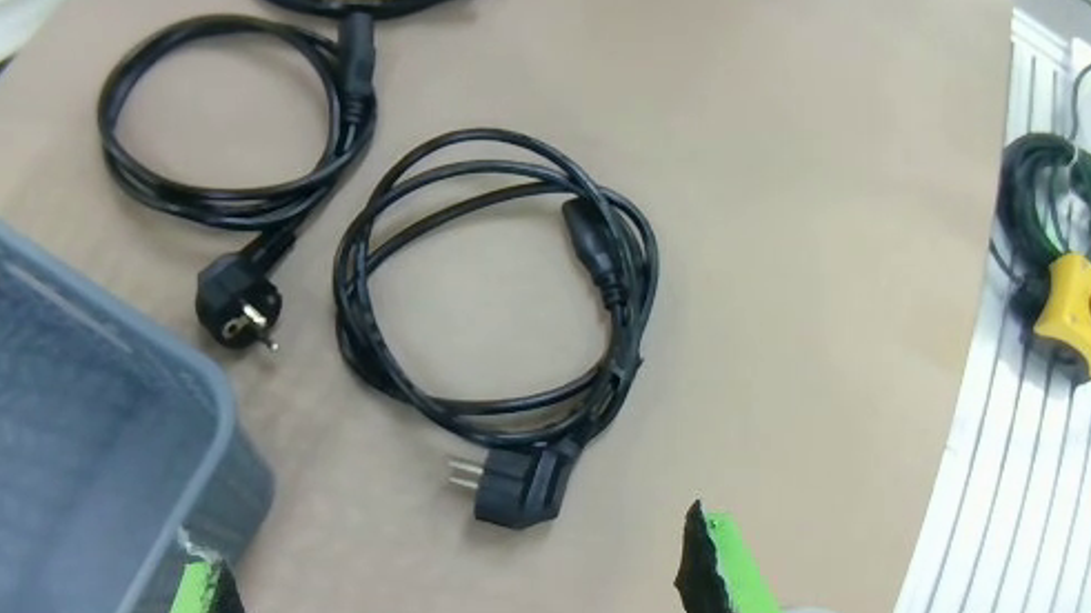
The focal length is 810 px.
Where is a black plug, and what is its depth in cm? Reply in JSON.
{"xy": [516, 487], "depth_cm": 33.7}
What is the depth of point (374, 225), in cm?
39.6
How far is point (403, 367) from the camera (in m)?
0.38
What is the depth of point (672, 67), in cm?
44.6
